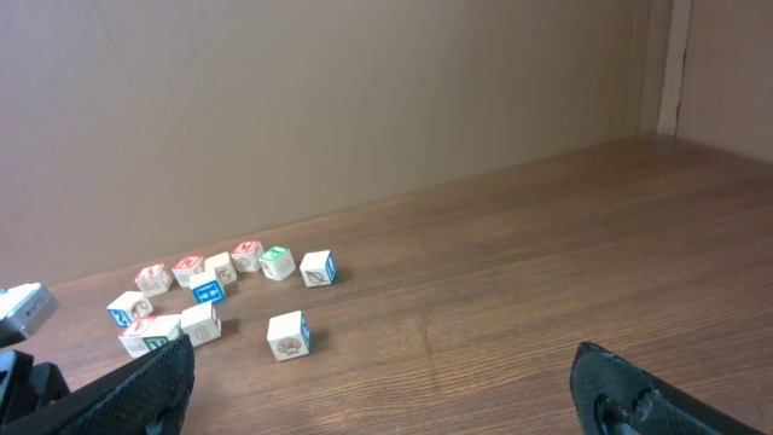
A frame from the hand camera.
left or right: gripper position relative to the pale cream cube at [202, 326] in the image?
A) right B) left
A
From the viewpoint of the camera, is the pale cream cube at [202, 326] to the right or left of the blue-lettered cube at [318, 265]?
A) right B) left
B
Does 10cm of forward motion overshoot the pale cream cube at [202, 326], in terms of where the gripper's fingertips end up?
A) Yes B) No
B
